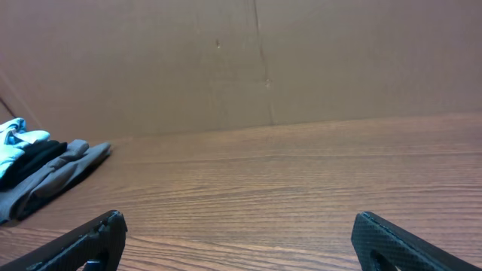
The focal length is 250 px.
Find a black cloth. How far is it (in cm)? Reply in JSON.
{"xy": [44, 150], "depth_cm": 52.7}
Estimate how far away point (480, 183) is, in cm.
33.3
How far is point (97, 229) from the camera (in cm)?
7.7
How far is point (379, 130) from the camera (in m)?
0.52
